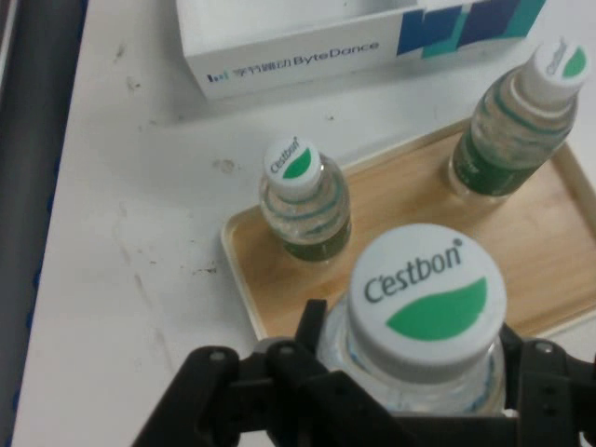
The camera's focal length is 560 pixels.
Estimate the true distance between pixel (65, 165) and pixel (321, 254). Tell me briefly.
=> A string stretched from pixel (65, 165) to pixel (321, 254) would measure 10.5 inches.
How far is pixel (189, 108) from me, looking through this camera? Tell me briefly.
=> Seen from the camera, pixel (189, 108) lies at a depth of 21.1 inches.
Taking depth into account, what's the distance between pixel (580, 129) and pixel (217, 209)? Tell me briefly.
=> The direct distance between pixel (580, 129) and pixel (217, 209) works out to 12.9 inches.
